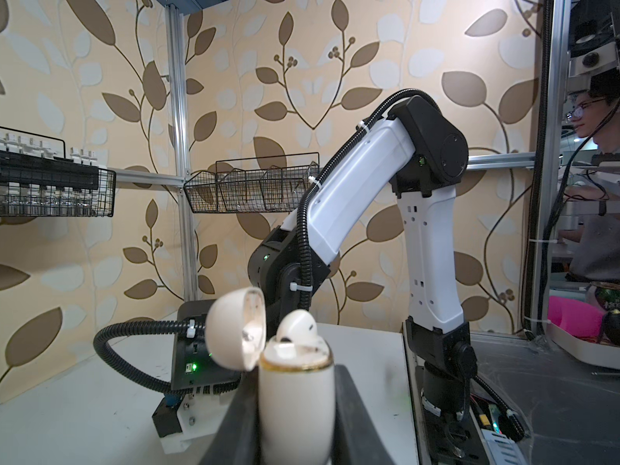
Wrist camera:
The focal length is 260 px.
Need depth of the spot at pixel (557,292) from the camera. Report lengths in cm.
67 cm.
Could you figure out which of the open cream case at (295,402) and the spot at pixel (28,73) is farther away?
The spot at pixel (28,73).
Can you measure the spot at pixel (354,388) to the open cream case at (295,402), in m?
0.02 m.
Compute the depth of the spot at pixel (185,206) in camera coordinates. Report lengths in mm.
899 mm.
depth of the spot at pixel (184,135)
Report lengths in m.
0.89 m.
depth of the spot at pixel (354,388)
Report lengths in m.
0.07 m.
